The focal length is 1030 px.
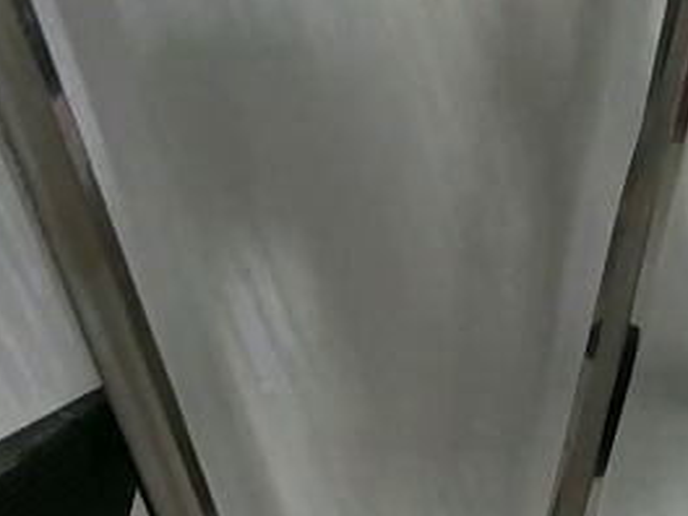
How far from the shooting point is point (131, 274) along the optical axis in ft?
0.505

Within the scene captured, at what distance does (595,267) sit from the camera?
14.6cm

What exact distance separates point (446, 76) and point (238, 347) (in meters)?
0.051

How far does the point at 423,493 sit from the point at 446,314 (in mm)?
30

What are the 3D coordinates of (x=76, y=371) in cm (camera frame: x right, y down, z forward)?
(-4.0, 1.7, 15.9)

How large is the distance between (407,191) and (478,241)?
1.2cm

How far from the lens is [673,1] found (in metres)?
0.135

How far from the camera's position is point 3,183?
15.2 cm

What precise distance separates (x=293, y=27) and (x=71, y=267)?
4.8 centimetres

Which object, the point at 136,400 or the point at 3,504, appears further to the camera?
the point at 136,400

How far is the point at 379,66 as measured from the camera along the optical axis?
142mm

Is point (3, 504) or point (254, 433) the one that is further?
point (254, 433)

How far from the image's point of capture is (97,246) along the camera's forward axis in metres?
0.153

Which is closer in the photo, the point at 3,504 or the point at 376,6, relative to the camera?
the point at 3,504

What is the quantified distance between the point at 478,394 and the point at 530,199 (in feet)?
0.102

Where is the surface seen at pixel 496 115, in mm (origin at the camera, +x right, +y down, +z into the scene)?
(21, -20, 142)

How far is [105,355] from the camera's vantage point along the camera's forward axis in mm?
158

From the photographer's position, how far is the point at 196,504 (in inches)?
6.42

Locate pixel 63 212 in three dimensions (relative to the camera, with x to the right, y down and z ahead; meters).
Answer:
(-0.040, -0.007, 0.152)

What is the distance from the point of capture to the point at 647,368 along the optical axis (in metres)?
0.150
